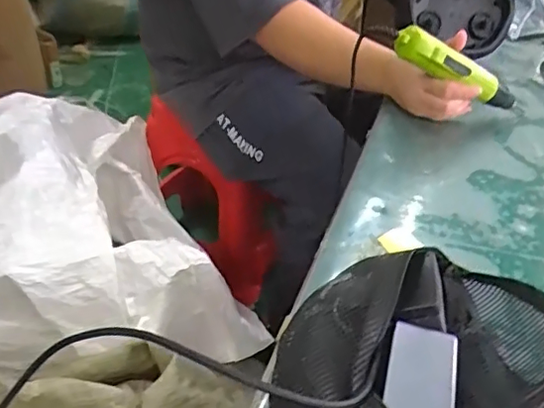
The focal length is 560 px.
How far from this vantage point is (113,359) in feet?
2.66

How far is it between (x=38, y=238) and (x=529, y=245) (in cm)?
69.0

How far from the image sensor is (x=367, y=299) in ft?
1.45

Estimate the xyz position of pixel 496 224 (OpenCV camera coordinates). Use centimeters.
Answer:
(25.4, 2.3, 63.1)

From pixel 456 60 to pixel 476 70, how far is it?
1.46 inches

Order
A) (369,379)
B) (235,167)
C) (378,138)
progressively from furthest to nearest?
(235,167) → (378,138) → (369,379)

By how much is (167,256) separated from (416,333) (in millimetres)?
530

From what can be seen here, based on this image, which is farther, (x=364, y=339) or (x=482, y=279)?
(x=482, y=279)

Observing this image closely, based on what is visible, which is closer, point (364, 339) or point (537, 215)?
point (364, 339)

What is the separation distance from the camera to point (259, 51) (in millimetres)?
1083

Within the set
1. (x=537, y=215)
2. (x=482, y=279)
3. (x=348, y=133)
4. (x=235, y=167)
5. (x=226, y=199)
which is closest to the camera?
(x=482, y=279)

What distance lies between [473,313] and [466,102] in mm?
416

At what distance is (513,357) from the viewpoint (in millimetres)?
438

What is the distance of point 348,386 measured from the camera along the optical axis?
0.37 metres

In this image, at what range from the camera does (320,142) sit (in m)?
1.07

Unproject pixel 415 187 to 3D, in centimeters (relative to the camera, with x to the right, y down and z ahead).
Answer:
(17.1, -1.9, 66.7)

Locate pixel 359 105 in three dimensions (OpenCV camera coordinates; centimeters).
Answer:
(13.8, -15.5, 89.2)

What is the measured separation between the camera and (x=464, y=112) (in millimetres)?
828

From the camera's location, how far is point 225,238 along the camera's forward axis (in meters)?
1.48

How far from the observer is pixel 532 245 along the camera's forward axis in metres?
0.61

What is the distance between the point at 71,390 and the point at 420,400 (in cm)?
58.0

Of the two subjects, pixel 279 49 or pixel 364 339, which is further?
pixel 279 49

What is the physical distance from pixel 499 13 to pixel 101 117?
857mm
